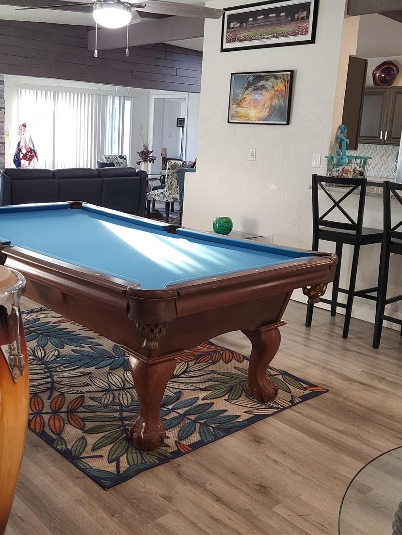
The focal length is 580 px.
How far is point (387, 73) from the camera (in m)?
7.835
